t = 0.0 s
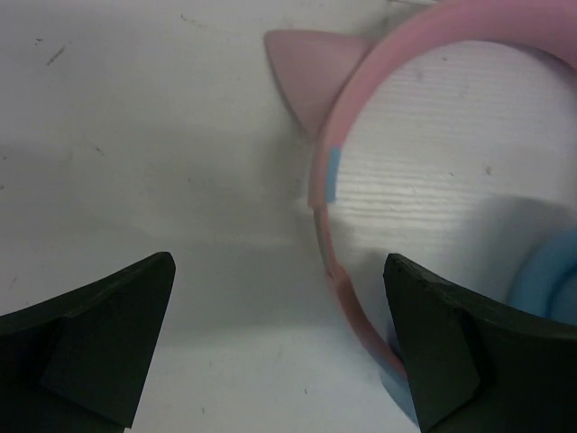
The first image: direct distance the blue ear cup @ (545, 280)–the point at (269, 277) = 5.6 inches
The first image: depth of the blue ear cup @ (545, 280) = 7.0 inches
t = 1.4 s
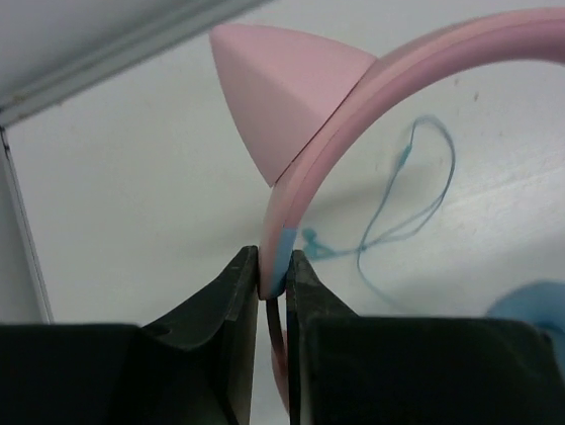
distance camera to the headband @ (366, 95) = 4.2 inches
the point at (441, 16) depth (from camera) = 16.9 inches
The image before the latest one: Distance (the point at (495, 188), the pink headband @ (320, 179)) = 3.7 inches
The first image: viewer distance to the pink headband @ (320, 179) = 6.0 inches
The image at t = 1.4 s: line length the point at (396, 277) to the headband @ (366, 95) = 13.4 inches
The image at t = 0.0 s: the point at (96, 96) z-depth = 5.9 inches
